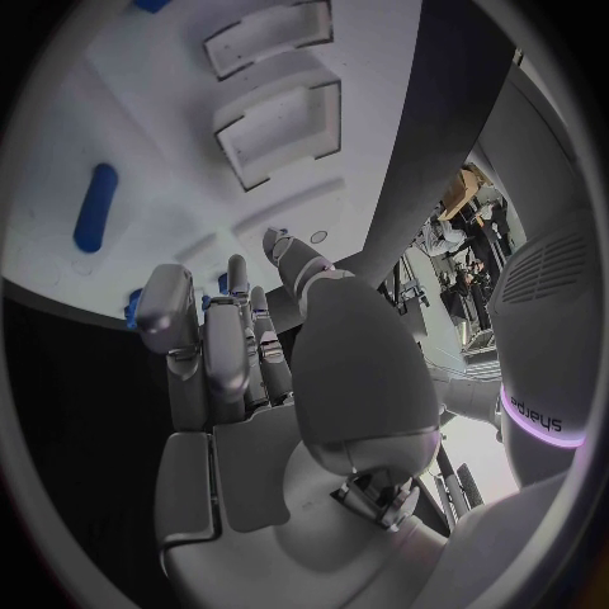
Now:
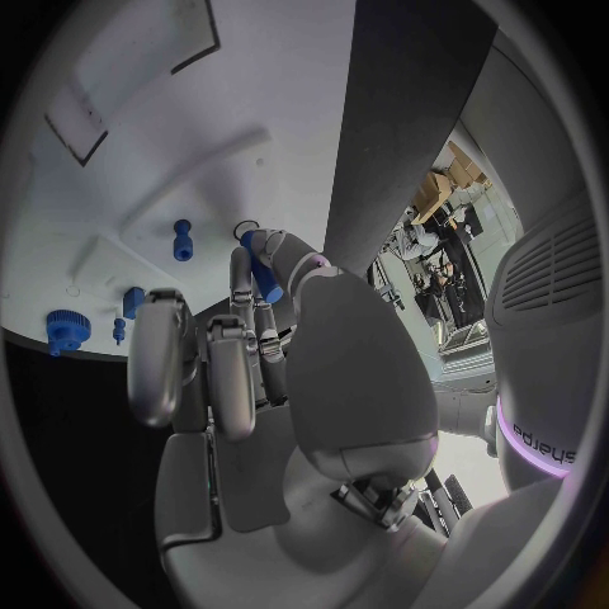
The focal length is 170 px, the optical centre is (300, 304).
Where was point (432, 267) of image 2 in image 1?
[458, 264]
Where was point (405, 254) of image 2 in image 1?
[431, 250]
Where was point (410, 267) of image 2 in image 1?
[436, 263]
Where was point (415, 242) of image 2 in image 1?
[442, 238]
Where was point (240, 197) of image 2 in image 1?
[321, 215]
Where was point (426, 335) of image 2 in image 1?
[450, 334]
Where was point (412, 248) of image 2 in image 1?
[439, 243]
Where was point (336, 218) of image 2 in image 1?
[375, 226]
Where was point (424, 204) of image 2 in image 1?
[451, 201]
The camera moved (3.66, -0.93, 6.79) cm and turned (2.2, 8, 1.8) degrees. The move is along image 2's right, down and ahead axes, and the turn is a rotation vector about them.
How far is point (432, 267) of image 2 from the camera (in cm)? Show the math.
Match in image 1: (458, 264)
Lens distortion: too large to triangulate
Depth by eye ≈ 242.1 cm
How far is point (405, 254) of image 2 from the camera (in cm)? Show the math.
Match in image 1: (431, 250)
Lens distortion: too large to triangulate
Depth by eye ≈ 221.9 cm
